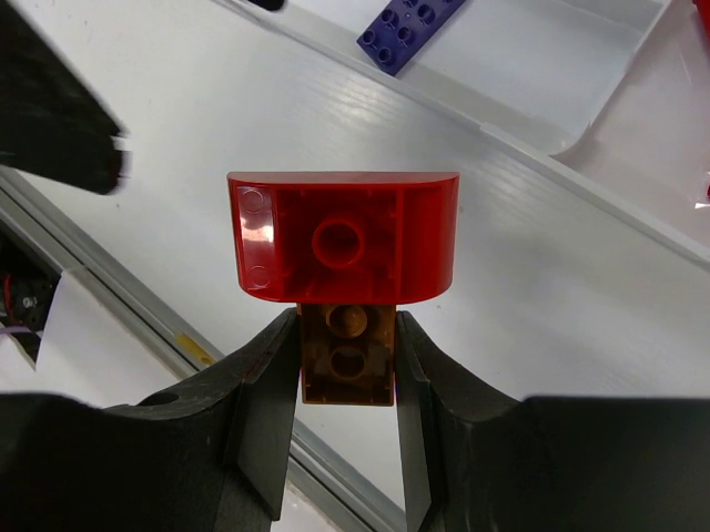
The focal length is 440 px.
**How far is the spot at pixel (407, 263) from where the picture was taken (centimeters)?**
Around 10.9 cm

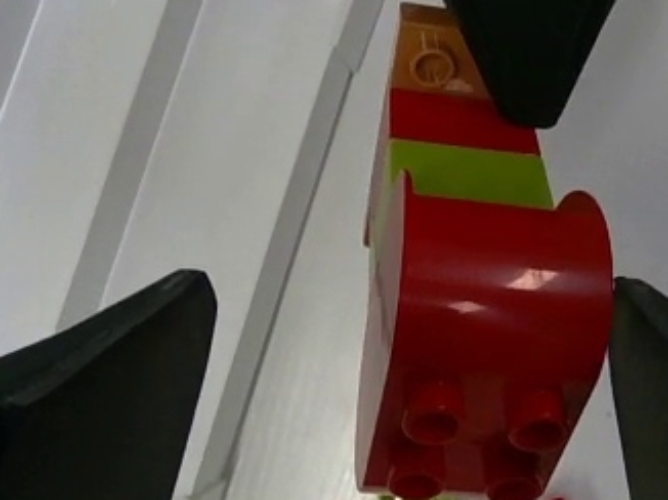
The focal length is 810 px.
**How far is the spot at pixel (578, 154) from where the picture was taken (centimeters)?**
Around 34.9 cm

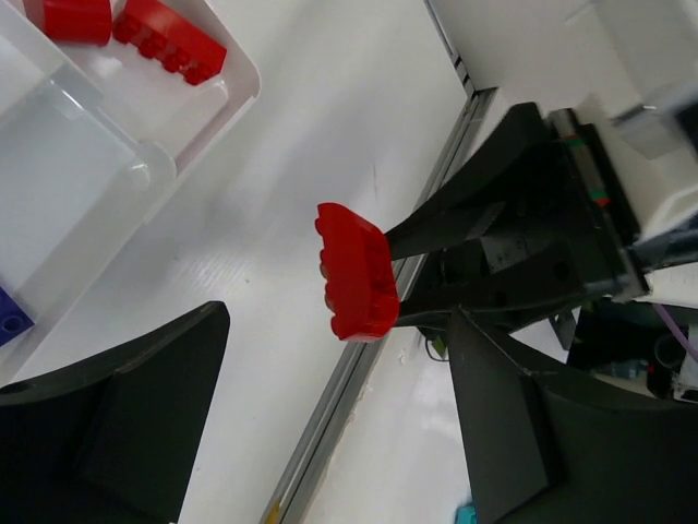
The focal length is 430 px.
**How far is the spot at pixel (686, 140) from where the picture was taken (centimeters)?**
Around 11.6 cm

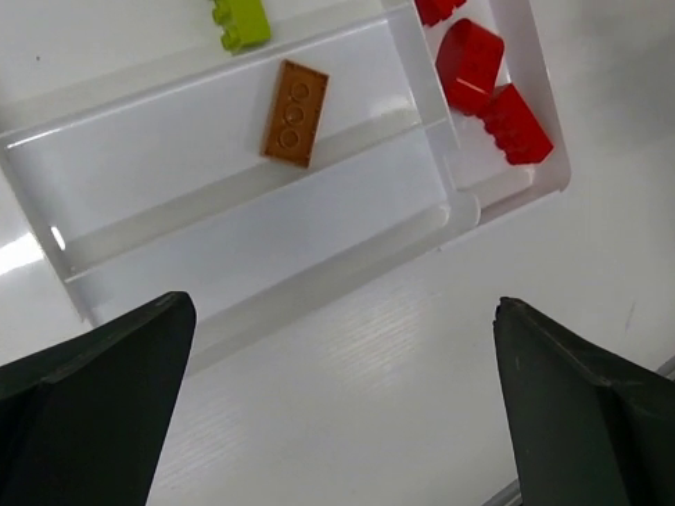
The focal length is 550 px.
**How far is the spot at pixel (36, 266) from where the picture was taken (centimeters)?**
Around 31.6 cm

